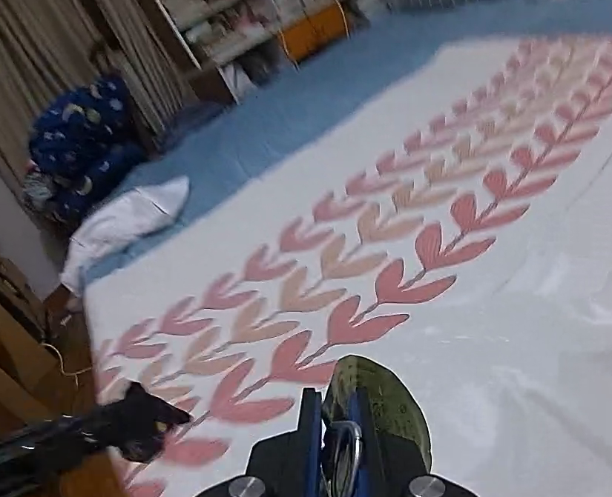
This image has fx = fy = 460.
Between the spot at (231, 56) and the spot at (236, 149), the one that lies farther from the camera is the spot at (231, 56).
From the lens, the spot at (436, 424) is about 12.1 inches away.
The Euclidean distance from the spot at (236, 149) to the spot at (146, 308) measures 26.1 inches.
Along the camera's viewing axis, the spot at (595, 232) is 15.1 inches out.
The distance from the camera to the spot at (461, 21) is 51.5 inches.
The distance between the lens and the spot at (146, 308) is 26.4 inches.
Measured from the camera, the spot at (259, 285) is 23.8 inches away.
